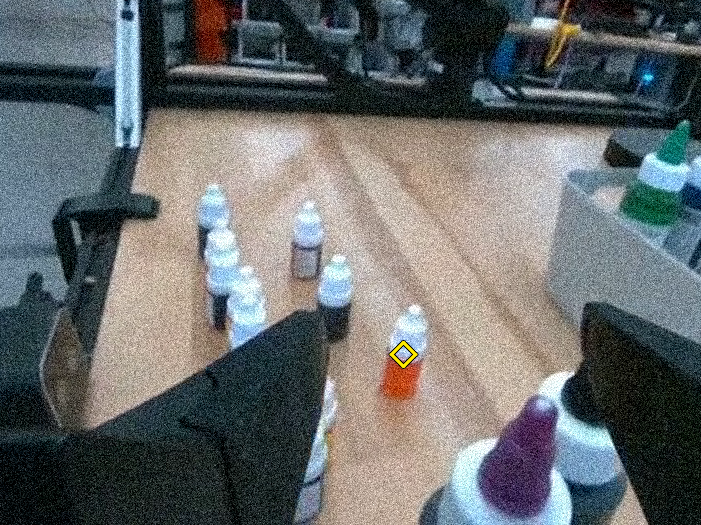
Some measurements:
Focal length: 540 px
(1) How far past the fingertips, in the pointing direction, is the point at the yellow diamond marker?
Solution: About 4.6 inches.
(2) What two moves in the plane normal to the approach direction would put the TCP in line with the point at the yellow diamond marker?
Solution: 0.5 inches left and 3.4 inches down.
